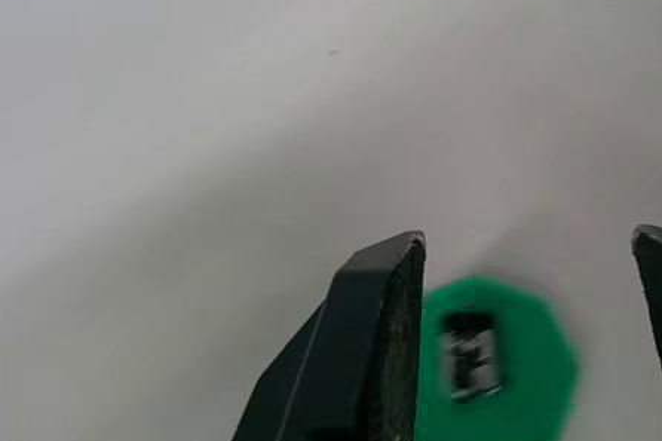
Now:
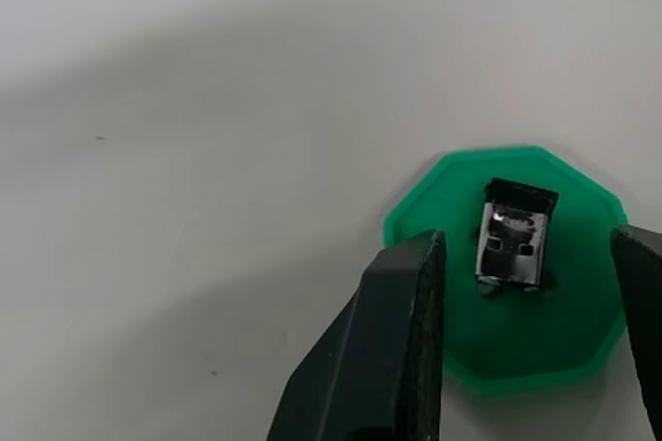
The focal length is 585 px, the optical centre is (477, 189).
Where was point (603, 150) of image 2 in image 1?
[532, 255]
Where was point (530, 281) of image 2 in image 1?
[491, 385]
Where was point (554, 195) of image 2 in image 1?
[495, 309]
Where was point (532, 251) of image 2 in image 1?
[489, 361]
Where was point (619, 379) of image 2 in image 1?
out of view
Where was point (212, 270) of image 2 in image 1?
out of view
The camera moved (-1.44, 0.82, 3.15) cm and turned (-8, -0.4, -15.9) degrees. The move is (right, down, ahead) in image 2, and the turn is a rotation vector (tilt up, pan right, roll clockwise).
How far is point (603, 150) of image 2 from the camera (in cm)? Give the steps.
Same point in image 1: (532, 255)
Lens distortion: small
With the camera's turn undone = (532, 255) rotated by (8, 0.4, 15.9) degrees = (527, 187)
Shift in x = 527 − 603 = -76 px
Pixels from centre = 527 − 477 = 50 px
Depth = (focal length × move right − pixels from centre × move ahead) / shift = (585 × (-1.44) − 50 × 3.15) / (-76) = (-842.4 − 157.5) / (-76) = -999.9 / (-76) = 13.2 cm
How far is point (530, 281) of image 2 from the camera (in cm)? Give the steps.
Same point in image 1: (491, 385)
Lens distortion: small
With the camera's turn undone = (491, 385) rotated by (8, 0.4, 15.9) degrees = (453, 296)
Shift in x = 453 − 530 = -77 px
Pixels from centre = 453 − 477 = -24 px
Depth = (focal length × move right − pixels from centre × move ahead) / shift = (585 × (-1.44) − (-24) × 3.15) / (-77) = (-842.4 − (-75.6)) / (-77) = -766.8 / (-77) = 10.0 cm
